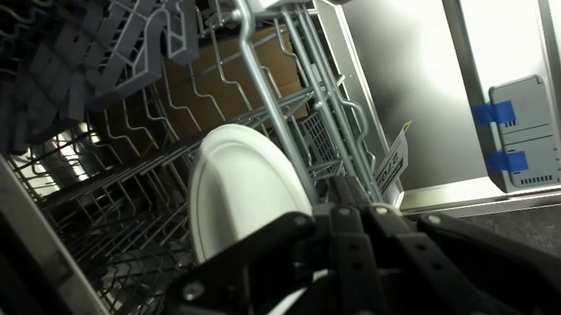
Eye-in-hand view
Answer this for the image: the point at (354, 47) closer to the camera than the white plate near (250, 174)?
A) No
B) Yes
A
